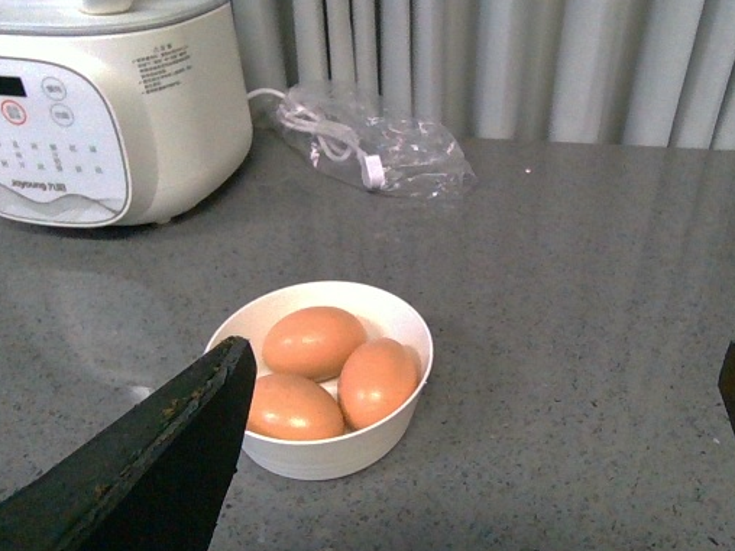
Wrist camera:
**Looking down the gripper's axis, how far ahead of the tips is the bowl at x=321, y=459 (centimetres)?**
9.8 cm ahead.

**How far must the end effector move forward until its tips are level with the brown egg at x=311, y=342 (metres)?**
0.166 m ahead.

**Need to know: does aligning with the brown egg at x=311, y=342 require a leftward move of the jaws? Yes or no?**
yes

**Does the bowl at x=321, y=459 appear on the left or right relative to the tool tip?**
The answer is left.

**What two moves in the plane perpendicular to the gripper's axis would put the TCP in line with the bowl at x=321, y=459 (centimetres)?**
The sideways and vertical offset from the gripper's axis to the bowl at x=321, y=459 is 5.8 cm to the left and 15.4 cm down.

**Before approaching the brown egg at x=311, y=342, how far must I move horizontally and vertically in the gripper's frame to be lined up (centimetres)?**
Move 7.4 cm to the left and 14.3 cm down.

